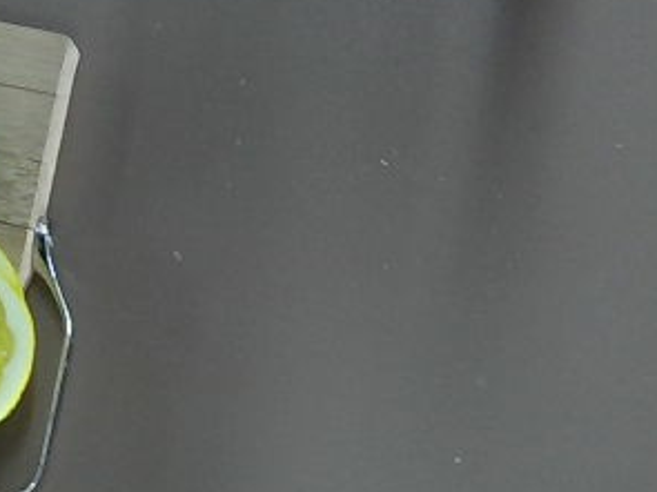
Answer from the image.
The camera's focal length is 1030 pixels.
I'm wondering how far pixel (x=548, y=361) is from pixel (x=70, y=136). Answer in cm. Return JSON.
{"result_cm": 17.8}
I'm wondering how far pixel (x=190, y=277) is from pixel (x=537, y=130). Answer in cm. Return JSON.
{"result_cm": 12.6}
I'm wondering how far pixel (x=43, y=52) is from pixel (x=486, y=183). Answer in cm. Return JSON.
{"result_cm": 15.4}
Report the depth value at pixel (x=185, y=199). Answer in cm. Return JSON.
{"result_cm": 34.8}
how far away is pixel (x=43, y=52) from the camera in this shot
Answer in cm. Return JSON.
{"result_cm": 33.4}
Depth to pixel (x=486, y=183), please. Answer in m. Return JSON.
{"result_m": 0.355}
